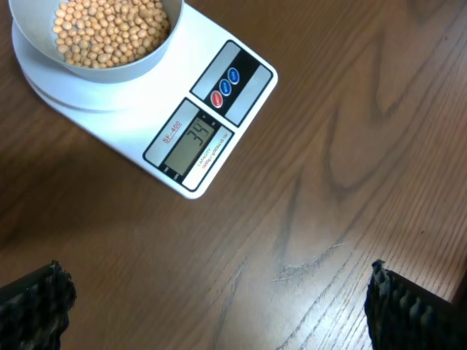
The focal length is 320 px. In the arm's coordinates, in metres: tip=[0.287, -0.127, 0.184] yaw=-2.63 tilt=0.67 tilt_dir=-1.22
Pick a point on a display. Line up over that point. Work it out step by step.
Display: at (195, 139)
Where the gripper would land: (194, 257)
Offset right in the picture ~ -0.003 m
Offset up in the picture ~ 0.103 m
Picture right, in the arm's axes = (cos(yaw), sin(yaw)) = (cos(-2.63), sin(-2.63)) = (-0.872, -0.490)
Picture up, in the arm's axes = (-sin(yaw), cos(yaw)) = (0.490, -0.872)
Move = offset right * picture right + offset up * picture up = -0.003 * (-0.872, -0.490) + 0.103 * (0.490, -0.872) = (0.053, -0.088) m
Target = tip + move = (0.287, -0.127) + (0.053, -0.088) = (0.340, -0.215) m
Distance to move = sqrt(0.053**2 + (-0.088)**2) = 0.103 m
Lined up already (within 0.02 m)? 0.103 >= 0.02, so no
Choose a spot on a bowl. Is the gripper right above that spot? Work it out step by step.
Bowl: at (127, 72)
Where the gripper would land: (194, 257)
Offset right in the picture ~ -0.054 m
Offset up in the picture ~ 0.134 m
Picture right, in the arm's axes = (cos(yaw), sin(yaw)) = (cos(-2.63), sin(-2.63)) = (-0.872, -0.490)
Picture up, in the arm's axes = (-sin(yaw), cos(yaw)) = (0.490, -0.872)
Move = offset right * picture right + offset up * picture up = -0.054 * (-0.872, -0.490) + 0.134 * (0.490, -0.872) = (0.113, -0.090) m
Target = tip + move = (0.287, -0.127) + (0.113, -0.090) = (0.400, -0.217) m
Distance to move = sqrt(0.113**2 + (-0.090)**2) = 0.144 m
Lined up (within 0.02 m)? 0.144 >= 0.02, so no
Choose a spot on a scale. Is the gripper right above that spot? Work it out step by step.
Scale: at (171, 117)
Where the gripper would land: (194, 257)
Offset right in the picture ~ -0.024 m
Offset up in the picture ~ 0.121 m
Picture right, in the arm's axes = (cos(yaw), sin(yaw)) = (cos(-2.63), sin(-2.63)) = (-0.872, -0.490)
Picture up, in the arm's axes = (-sin(yaw), cos(yaw)) = (0.490, -0.872)
Move = offset right * picture right + offset up * picture up = -0.024 * (-0.872, -0.490) + 0.121 * (0.490, -0.872) = (0.080, -0.094) m
Target = tip + move = (0.287, -0.127) + (0.080, -0.094) = (0.367, -0.221) m
Distance to move = sqrt(0.080**2 + (-0.094)**2) = 0.123 m
Lined up (within 0.02 m)? 0.123 >= 0.02, so no
